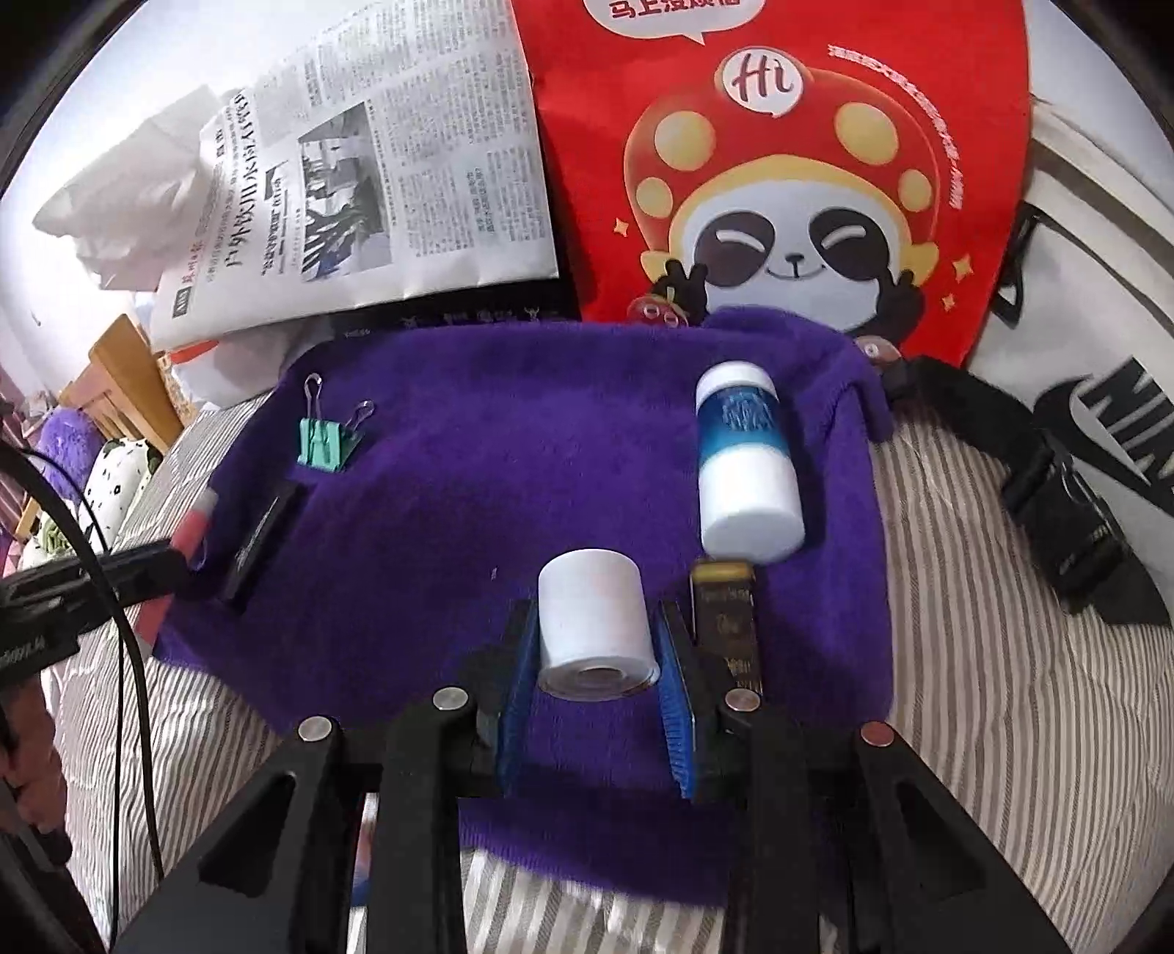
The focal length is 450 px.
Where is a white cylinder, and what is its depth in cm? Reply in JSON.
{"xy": [594, 624], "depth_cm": 10.1}
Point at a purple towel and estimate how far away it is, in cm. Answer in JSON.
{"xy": [478, 456], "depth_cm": 21.3}
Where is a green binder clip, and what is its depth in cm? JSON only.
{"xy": [322, 439], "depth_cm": 22.1}
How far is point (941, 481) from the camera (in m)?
0.171
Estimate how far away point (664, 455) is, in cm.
19.4
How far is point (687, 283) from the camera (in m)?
0.200
